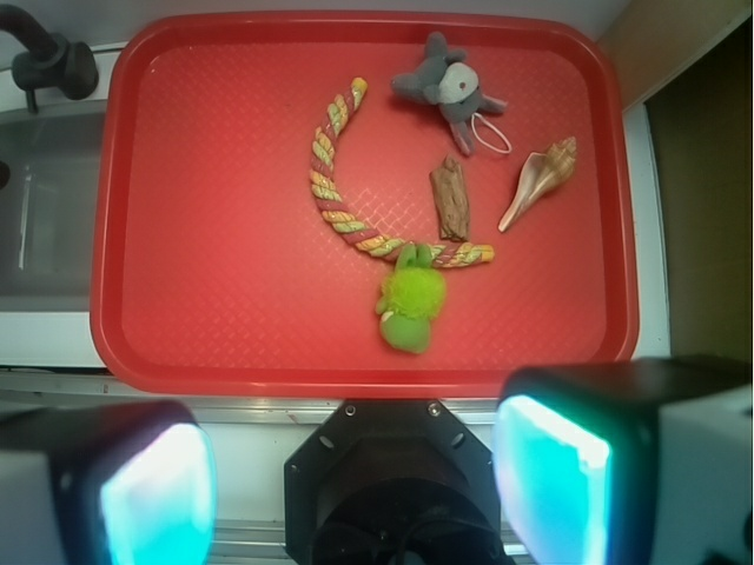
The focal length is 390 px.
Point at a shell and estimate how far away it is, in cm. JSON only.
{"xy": [540, 184], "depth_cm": 28.5}
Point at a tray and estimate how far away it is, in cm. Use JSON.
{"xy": [213, 305], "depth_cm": 29.2}
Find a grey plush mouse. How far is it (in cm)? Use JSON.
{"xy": [455, 88], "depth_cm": 27.3}
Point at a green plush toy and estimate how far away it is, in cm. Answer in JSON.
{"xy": [410, 303], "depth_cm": 26.0}
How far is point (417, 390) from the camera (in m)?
0.275
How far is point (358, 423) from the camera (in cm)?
26.8
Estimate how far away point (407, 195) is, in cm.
30.2
